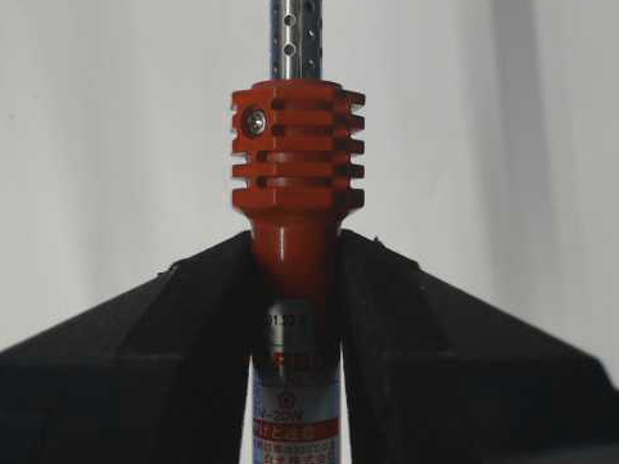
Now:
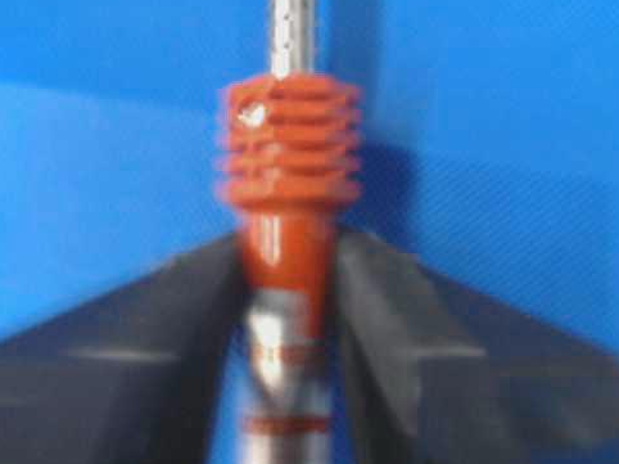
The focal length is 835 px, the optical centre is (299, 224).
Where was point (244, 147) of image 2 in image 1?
moved
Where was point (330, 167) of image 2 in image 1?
moved
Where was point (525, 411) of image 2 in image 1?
on the gripper
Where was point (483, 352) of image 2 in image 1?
on the gripper
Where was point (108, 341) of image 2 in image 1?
on the gripper
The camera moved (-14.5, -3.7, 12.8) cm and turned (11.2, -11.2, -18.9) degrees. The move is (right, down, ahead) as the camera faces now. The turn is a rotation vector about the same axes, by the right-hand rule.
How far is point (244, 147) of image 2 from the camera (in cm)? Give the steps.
Match in image 1: it moved, so can't triangulate
Depth ≈ 14.7 cm
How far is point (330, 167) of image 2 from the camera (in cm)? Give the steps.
Match in image 1: it moved, so can't triangulate
Depth ≈ 14.4 cm
